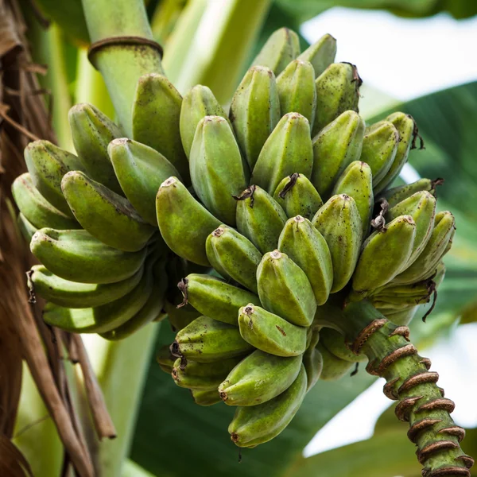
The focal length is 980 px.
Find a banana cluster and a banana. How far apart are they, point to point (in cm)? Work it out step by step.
Banana cluster: at (236, 229), depth ~ 94.3 cm
Banana: at (83, 257), depth ~ 94.0 cm
Gap across the image ~ 14.9 cm
Depth gap = 94.3 - 94.0 = 0.3 cm
Distance = sqrt(gap across the image**2 + depth gap**2) = sqrt(14.9**2 + 0.3**2) = 14.9 cm
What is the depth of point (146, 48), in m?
1.097
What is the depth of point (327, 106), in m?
1.004
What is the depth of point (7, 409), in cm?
115.6
